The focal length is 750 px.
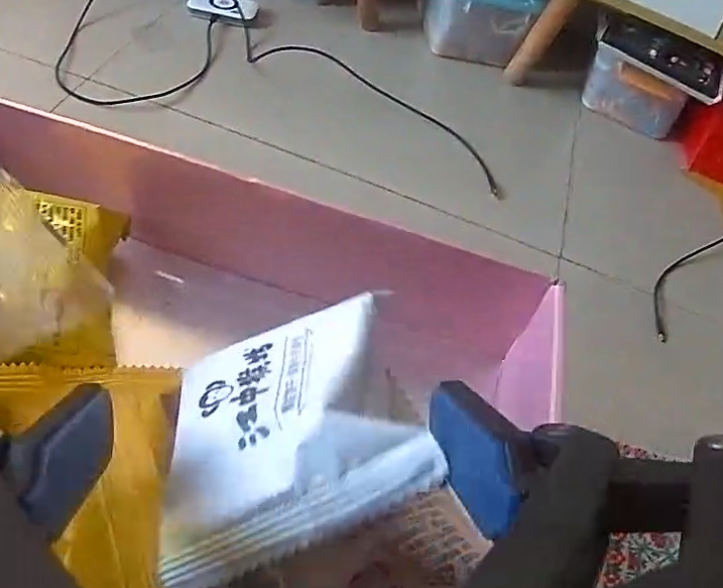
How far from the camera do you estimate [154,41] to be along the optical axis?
0.919 m

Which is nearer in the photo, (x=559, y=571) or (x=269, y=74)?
(x=559, y=571)

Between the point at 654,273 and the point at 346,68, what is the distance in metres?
0.482

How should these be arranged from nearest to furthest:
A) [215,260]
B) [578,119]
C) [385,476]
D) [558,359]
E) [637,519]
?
[637,519] < [385,476] < [558,359] < [215,260] < [578,119]

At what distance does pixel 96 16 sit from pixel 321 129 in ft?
1.195

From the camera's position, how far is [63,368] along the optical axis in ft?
0.637

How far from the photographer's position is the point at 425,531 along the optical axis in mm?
157

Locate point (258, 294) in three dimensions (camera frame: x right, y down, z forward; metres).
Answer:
(-0.037, 0.000, 0.269)

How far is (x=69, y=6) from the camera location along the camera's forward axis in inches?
36.95

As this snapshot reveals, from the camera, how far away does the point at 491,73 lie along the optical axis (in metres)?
1.043

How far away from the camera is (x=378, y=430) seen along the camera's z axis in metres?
0.133

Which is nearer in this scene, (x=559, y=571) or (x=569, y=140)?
(x=559, y=571)

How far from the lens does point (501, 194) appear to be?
34.66 inches

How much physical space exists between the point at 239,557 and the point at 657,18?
0.949 meters

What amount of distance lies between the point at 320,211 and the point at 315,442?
12.9 centimetres

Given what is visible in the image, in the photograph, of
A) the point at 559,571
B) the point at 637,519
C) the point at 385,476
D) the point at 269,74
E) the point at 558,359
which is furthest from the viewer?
the point at 269,74

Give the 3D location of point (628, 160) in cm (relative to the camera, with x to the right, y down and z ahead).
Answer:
(37.4, -17.7, 98.6)

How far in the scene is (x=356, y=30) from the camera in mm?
1036

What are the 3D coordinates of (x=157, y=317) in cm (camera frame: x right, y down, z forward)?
(-7.0, 0.9, 25.4)

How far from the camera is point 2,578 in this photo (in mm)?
60

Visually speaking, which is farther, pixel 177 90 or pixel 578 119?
pixel 578 119

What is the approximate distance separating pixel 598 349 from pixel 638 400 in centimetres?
7.1

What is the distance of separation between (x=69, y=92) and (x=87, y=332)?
71.2cm
